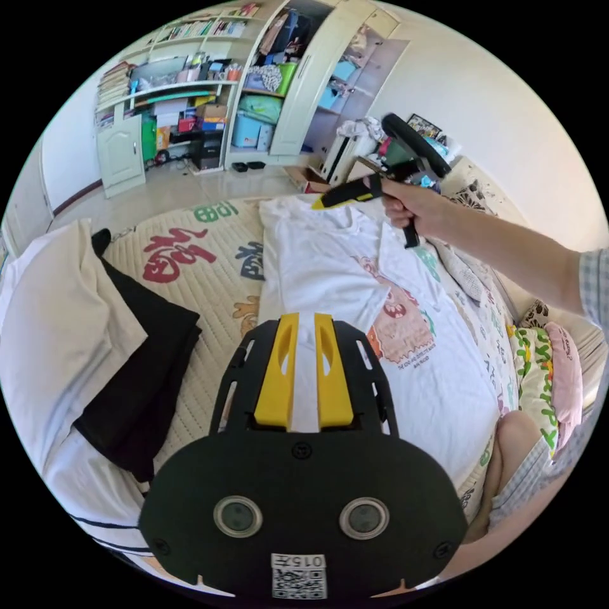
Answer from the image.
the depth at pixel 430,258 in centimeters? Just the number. 57.6
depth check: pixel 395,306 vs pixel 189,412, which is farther pixel 395,306
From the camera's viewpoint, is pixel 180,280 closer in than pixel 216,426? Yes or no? No
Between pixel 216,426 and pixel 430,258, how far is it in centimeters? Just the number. 77.1
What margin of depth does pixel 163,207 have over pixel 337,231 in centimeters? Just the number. 55.2
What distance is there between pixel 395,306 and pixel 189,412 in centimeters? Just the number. 39.6
